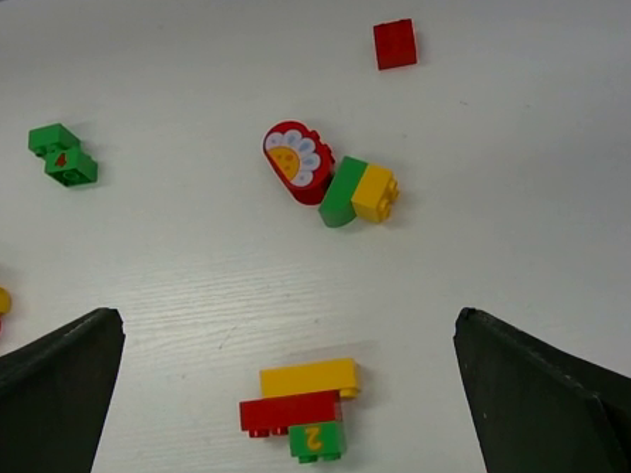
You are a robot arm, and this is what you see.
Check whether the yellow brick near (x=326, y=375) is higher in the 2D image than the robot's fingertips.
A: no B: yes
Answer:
A: no
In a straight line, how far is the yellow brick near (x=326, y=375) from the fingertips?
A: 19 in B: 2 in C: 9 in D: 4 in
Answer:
C: 9 in
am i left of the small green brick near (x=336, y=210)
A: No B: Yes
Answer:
B: Yes
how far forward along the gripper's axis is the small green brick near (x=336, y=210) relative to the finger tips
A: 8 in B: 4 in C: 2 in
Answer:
A: 8 in
